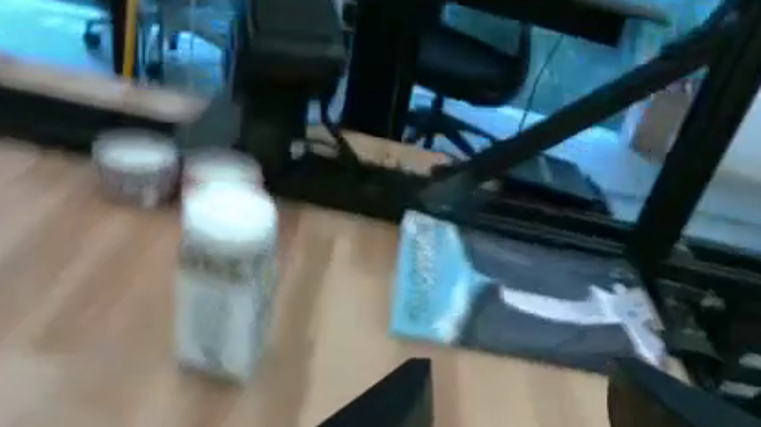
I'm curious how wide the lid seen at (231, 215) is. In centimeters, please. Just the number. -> 4.4
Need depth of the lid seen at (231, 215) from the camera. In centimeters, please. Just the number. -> 29.7
